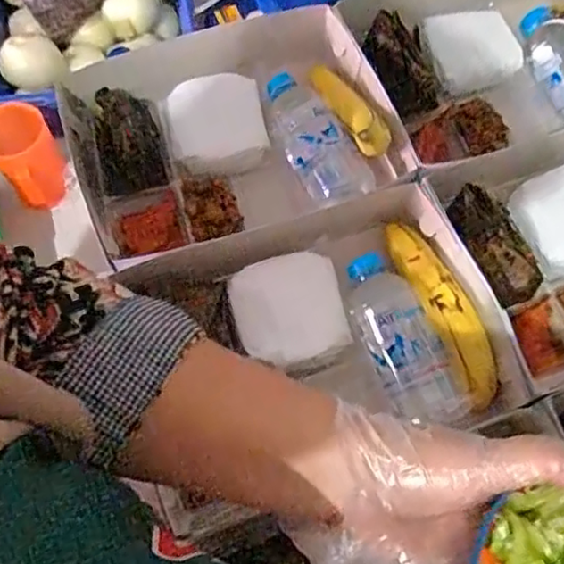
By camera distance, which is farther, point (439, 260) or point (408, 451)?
point (439, 260)

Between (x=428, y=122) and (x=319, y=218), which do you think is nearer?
(x=319, y=218)

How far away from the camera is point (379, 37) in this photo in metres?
0.573

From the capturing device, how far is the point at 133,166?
0.573m

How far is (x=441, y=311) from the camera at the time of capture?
50.2 cm

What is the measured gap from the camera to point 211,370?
325mm

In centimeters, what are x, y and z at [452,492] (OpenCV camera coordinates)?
(8.0, 9.9, 29.6)

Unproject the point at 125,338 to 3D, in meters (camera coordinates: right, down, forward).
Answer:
(-0.080, 0.029, 0.323)

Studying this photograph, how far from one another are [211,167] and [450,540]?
0.374 metres

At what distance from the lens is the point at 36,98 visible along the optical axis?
31.51 inches

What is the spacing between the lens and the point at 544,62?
2.092ft

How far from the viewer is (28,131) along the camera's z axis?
0.758 metres

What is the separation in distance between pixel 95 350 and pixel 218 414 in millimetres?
69

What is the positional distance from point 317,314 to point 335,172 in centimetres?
13.8

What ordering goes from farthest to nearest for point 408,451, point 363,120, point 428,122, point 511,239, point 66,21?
point 66,21 > point 428,122 > point 363,120 > point 511,239 > point 408,451

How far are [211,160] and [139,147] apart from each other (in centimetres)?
6.6

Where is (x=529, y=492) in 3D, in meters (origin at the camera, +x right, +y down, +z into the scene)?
(0.121, 0.103, 0.306)

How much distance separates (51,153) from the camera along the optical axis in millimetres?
783

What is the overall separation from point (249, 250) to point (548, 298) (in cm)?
26.1

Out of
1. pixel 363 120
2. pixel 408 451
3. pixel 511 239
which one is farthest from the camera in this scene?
pixel 363 120

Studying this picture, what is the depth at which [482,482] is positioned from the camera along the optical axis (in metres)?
0.292

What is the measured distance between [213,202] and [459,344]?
0.806ft
